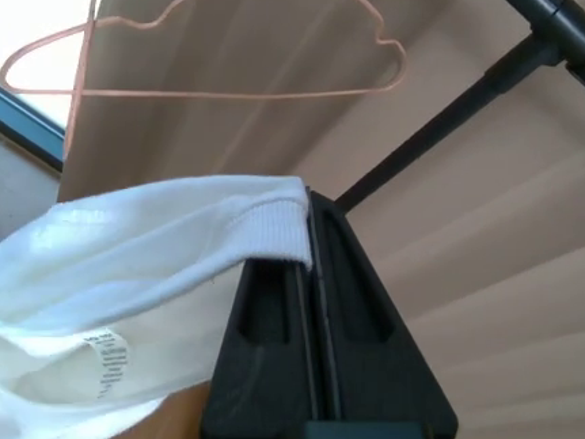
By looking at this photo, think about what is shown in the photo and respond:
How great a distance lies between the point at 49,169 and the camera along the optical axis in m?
1.301

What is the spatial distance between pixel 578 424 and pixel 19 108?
1694 mm

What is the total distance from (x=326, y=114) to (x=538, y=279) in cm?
44.6

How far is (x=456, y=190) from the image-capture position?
68.5 cm

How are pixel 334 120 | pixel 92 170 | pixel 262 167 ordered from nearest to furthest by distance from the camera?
pixel 334 120
pixel 262 167
pixel 92 170

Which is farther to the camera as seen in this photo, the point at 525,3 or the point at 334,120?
the point at 334,120

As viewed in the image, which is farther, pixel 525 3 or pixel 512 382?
pixel 512 382

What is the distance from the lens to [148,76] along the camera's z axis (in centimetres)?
74.7

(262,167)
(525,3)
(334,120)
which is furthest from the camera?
(262,167)

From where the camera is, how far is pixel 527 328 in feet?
2.800

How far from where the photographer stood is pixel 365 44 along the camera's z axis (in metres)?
0.566

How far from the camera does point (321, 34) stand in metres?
0.581

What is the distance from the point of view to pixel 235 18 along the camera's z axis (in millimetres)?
609

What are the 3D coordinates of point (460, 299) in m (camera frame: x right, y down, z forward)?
(0.319, 0.153, 0.855)

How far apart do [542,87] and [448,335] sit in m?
0.591

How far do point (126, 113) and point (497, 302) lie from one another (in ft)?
2.550

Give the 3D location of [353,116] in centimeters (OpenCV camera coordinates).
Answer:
(8.7, -14.8, 64.2)

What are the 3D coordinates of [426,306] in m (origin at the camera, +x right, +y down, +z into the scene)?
(0.272, 0.177, 0.908)

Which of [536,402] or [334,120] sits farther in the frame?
[536,402]

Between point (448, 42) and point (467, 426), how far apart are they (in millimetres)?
1096

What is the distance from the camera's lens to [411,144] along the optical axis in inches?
15.66

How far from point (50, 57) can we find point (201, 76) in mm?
674

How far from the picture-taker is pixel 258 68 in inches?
25.74
